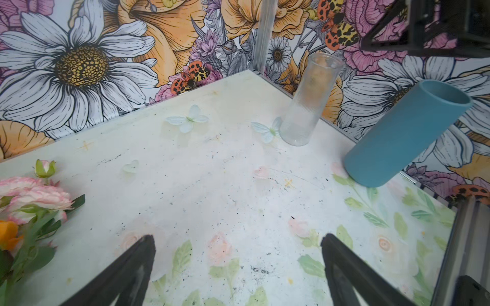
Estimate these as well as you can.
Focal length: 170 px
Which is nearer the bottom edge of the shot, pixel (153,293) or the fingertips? pixel (153,293)
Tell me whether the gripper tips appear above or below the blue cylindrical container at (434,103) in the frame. below
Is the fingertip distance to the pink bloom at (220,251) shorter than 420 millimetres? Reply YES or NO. YES
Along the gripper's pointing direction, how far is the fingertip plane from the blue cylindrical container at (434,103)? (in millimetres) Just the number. 201
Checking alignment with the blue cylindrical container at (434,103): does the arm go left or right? right
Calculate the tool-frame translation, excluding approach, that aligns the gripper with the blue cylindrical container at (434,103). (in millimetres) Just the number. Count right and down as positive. [307, -25]
